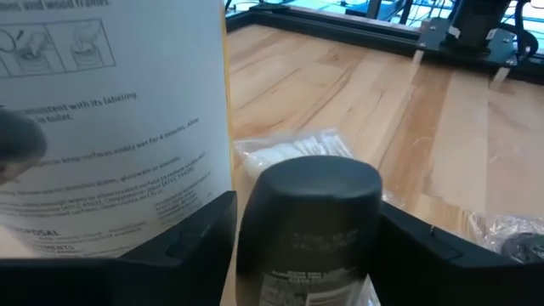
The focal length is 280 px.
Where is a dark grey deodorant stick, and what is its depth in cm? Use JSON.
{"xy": [308, 230], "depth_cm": 6.9}
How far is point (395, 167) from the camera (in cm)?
22.9
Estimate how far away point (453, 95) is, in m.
0.333
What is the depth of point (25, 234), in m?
0.095
